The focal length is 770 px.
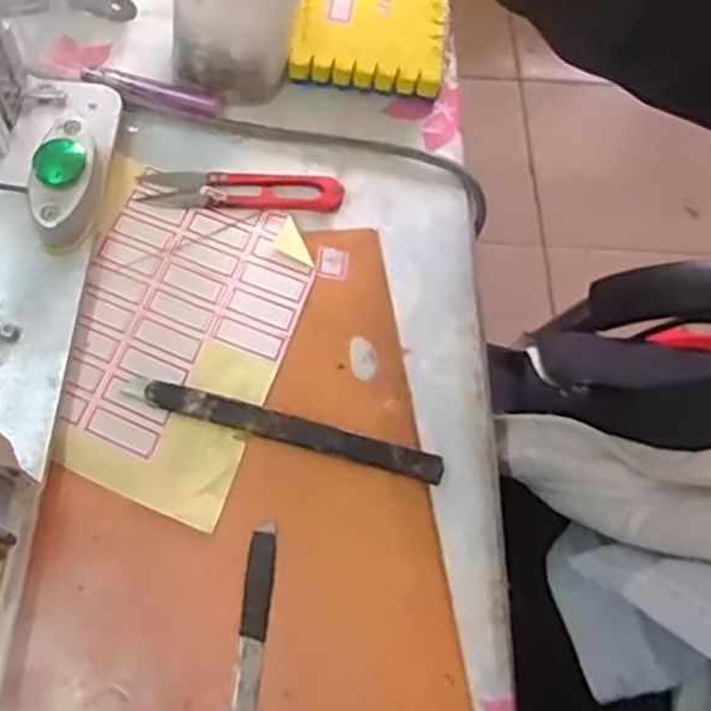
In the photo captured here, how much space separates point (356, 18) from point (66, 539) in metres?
0.291

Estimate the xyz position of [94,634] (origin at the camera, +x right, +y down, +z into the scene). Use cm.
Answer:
(-10.4, 10.6, 31.7)

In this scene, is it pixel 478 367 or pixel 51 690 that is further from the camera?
pixel 478 367

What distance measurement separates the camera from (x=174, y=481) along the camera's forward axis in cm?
33.5

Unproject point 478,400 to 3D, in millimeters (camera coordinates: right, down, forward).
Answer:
(52, 17, 373)

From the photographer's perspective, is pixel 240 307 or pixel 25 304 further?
pixel 240 307

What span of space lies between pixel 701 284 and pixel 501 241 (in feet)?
2.049

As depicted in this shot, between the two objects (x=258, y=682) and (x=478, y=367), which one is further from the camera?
(x=478, y=367)

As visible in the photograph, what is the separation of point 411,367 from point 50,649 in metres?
0.188

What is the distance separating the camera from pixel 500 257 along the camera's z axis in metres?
1.124

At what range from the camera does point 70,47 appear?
39.3 cm

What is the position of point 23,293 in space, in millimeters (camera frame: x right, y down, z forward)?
(-148, -26, 328)

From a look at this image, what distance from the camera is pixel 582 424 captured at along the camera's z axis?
0.383m

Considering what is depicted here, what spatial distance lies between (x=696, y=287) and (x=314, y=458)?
0.301m

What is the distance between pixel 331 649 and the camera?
0.325 m

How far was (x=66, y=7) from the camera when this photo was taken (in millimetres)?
393

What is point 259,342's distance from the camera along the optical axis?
14.00 inches

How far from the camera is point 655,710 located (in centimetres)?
39.9

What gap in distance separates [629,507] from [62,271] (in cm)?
25.5

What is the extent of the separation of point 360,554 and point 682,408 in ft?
0.473

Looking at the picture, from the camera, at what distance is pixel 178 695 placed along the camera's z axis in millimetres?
315
